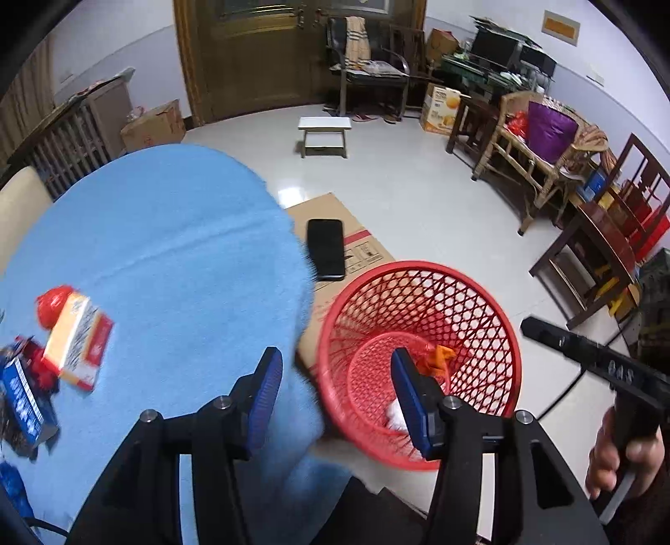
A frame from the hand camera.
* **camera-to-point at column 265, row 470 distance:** 5.7 inches
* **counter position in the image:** column 167, row 251
